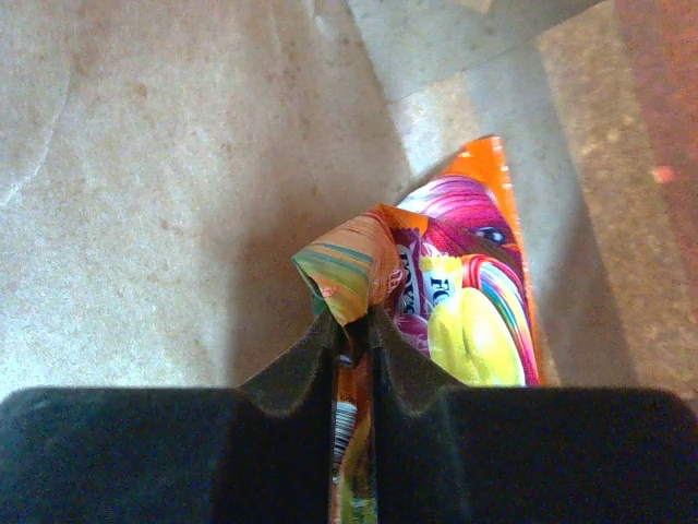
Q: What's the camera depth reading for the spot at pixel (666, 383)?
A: roughly 0.186 meters
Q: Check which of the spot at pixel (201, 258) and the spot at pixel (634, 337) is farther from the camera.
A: the spot at pixel (634, 337)
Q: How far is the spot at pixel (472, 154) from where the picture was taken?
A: roughly 0.187 meters
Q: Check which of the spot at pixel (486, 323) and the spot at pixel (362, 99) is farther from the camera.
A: the spot at pixel (362, 99)
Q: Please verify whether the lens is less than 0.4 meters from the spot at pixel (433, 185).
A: yes
